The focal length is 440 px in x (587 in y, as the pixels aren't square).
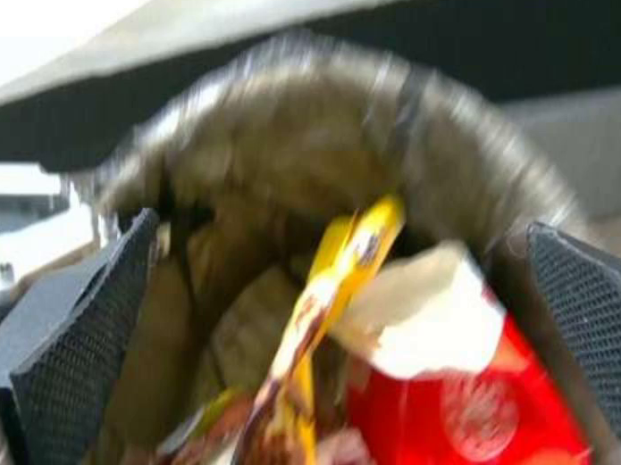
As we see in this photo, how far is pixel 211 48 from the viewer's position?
1.679ft

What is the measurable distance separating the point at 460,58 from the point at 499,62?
0.043 metres

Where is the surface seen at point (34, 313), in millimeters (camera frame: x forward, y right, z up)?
(81, -52, -11)

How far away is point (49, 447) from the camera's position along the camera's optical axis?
0.244 feet

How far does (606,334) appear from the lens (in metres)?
0.095

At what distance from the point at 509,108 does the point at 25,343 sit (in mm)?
541

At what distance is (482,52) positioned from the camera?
1.591 feet

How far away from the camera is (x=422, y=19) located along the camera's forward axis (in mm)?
472

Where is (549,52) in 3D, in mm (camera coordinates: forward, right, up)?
(481, 265, 150)

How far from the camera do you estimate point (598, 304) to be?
0.318 ft

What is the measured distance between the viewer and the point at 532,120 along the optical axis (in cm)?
52.1

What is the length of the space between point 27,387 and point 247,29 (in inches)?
18.32

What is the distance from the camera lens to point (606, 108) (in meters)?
0.511

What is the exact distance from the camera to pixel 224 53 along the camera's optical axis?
515 millimetres

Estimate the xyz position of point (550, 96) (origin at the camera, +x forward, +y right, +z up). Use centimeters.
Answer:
(50.6, 28.1, 11.9)
